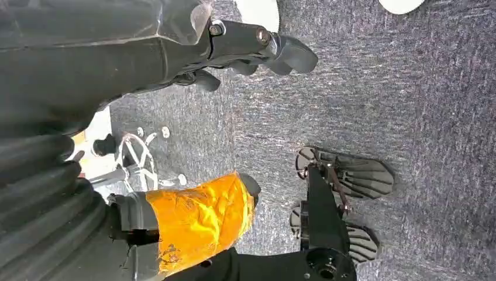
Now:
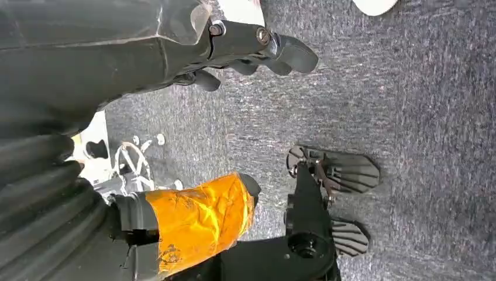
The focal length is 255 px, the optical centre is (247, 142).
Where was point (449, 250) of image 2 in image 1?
[462, 263]
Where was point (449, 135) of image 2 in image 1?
[472, 145]
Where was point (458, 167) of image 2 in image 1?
[479, 178]
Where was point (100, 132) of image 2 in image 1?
[103, 121]
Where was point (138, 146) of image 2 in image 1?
[143, 138]
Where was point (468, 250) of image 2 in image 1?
[483, 264]
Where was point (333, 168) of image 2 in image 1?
[344, 172]
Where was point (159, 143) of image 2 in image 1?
[164, 136]
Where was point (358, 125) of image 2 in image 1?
[373, 129]
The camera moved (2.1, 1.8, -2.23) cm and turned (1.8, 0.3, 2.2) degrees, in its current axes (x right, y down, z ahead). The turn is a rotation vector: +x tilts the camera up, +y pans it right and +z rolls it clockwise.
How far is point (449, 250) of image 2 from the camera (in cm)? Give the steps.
In image 1: (462, 263)
Lens distortion: small
With the camera's turn undone = (462, 263) rotated by (-1.8, -0.3, -2.2) degrees = (468, 264)
Disparity in x = 468 − 449 = 19 px
Pixels from centre = 468 − 247 = 221 px
Depth = (focal length × move right − pixels from centre × move ahead) / disparity = (255 × 2.1 − 221 × (-2.23)) / 19 = (535.5 − (-492.83)) / 19 = 1028.33 / 19 = 54.1 cm
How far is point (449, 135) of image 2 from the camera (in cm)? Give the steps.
In image 1: (472, 145)
Lens distortion: small
With the camera's turn undone = (472, 145) rotated by (-1.8, -0.3, -2.2) degrees = (470, 144)
Disparity in x = 470 − 449 = 21 px
Pixels from centre = 470 − 247 = 223 px
Depth = (focal length × move right − pixels from centre × move ahead) / disparity = (255 × 2.1 − 223 × (-2.23)) / 21 = (535.5 − (-497.29)) / 21 = 1032.79 / 21 = 49.2 cm
